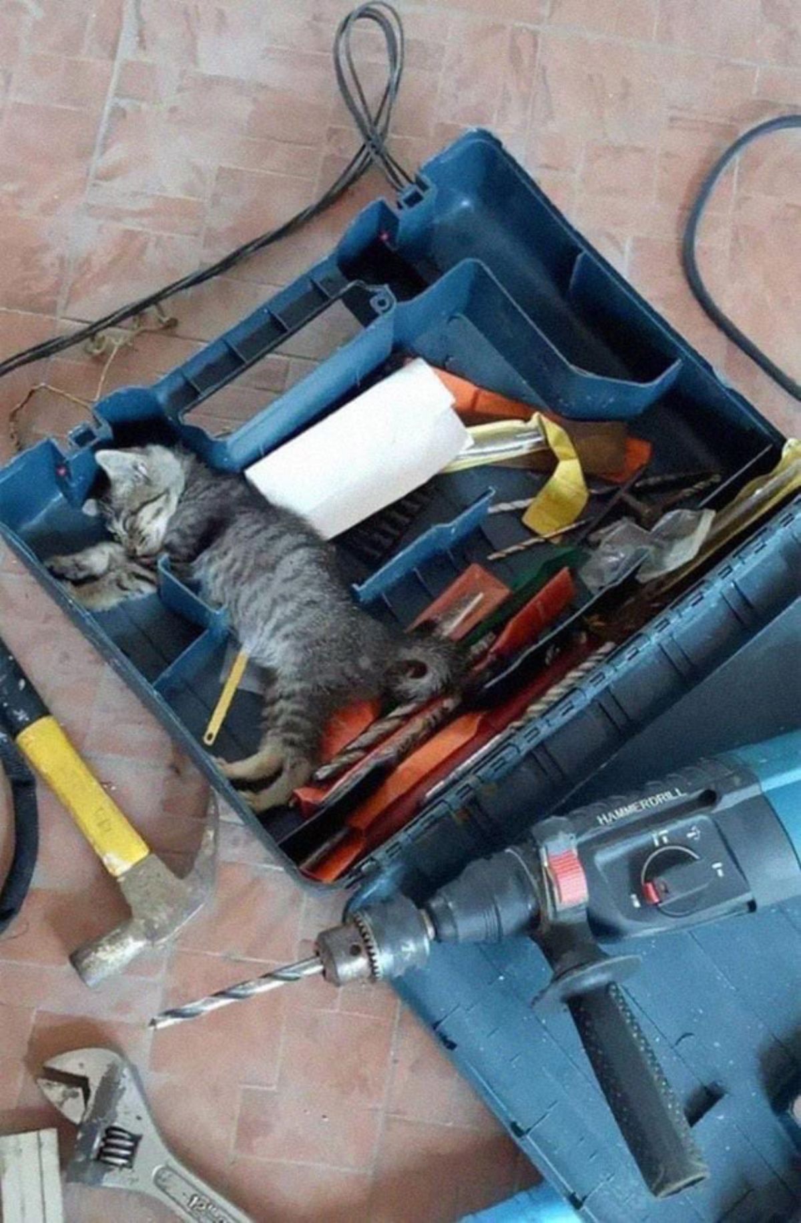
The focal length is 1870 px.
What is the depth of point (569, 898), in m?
1.05
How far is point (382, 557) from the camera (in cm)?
122.6
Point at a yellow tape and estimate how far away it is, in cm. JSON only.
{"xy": [82, 795], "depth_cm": 117.8}
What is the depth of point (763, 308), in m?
1.34
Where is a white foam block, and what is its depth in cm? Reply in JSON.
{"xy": [364, 452], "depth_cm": 121.9}
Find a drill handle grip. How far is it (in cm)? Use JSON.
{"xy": [639, 1090], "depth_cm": 103.2}
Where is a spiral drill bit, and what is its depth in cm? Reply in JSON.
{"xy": [240, 992], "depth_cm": 110.8}
